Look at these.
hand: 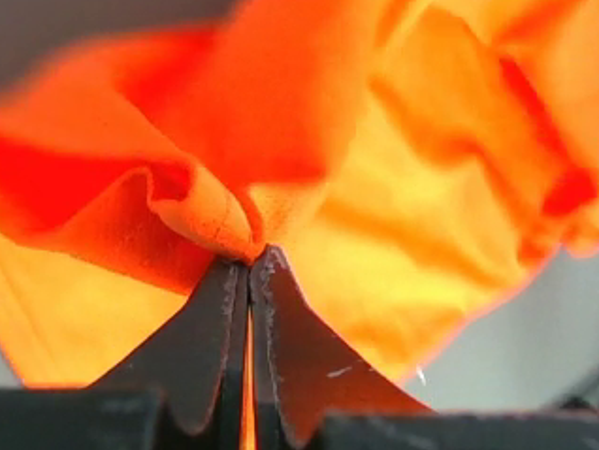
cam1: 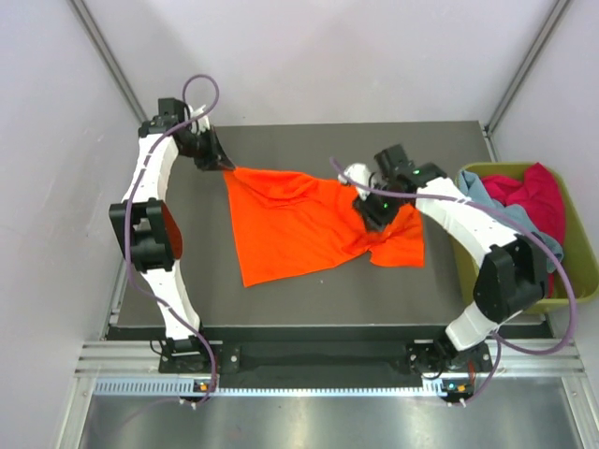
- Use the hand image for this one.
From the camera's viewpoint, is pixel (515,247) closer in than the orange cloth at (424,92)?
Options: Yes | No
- No
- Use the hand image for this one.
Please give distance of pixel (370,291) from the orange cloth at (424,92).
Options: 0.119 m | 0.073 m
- 0.119 m
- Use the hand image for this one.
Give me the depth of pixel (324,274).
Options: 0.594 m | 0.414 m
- 0.414 m
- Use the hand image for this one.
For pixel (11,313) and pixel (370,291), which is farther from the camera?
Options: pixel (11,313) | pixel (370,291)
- pixel (370,291)
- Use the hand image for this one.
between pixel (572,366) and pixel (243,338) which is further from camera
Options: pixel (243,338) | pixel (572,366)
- pixel (572,366)
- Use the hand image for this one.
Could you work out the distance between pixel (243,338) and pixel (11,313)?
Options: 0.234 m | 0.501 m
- 0.234 m
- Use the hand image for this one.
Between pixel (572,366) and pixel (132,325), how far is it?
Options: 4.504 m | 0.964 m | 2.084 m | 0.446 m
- 0.446 m
